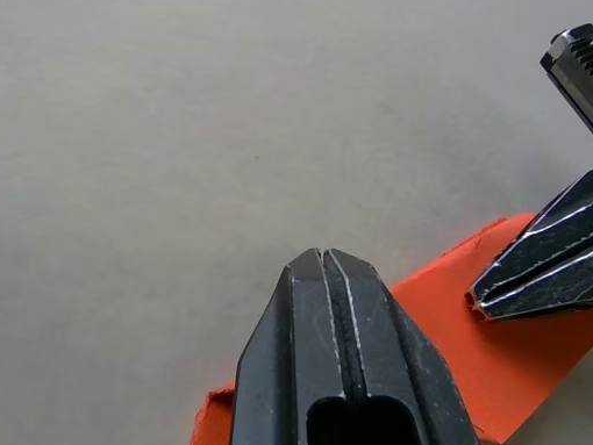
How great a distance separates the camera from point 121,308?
0.097 meters

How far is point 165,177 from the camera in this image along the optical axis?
0.398ft

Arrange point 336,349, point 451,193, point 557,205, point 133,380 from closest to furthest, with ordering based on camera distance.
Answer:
point 336,349 → point 133,380 → point 557,205 → point 451,193

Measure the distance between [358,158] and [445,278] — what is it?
0.173 feet

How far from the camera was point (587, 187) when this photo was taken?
113 mm

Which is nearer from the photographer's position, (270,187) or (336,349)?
(336,349)

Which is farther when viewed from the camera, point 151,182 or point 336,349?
point 151,182

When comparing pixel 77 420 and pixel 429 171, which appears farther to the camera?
pixel 429 171

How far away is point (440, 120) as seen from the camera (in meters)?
0.182

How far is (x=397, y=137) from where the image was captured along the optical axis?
0.164m

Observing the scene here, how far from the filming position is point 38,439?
0.260ft

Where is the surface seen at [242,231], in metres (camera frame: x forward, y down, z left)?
(0.118, 0.002, 0.014)

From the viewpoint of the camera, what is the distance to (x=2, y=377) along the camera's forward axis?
3.28 inches

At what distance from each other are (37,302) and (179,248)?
32mm

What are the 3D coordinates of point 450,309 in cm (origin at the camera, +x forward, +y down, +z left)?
(10.6, 2.0, -3.5)

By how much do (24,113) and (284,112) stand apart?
0.247ft

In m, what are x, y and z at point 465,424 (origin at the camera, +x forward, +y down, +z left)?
(0.058, 0.026, -0.022)

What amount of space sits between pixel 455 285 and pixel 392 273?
0.015 meters

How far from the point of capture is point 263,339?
67 millimetres

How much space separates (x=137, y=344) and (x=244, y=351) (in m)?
0.038

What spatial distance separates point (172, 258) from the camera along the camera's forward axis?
0.354ft

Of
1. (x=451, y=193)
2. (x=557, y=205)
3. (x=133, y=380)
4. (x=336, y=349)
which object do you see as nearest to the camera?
(x=336, y=349)

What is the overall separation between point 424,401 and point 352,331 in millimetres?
13
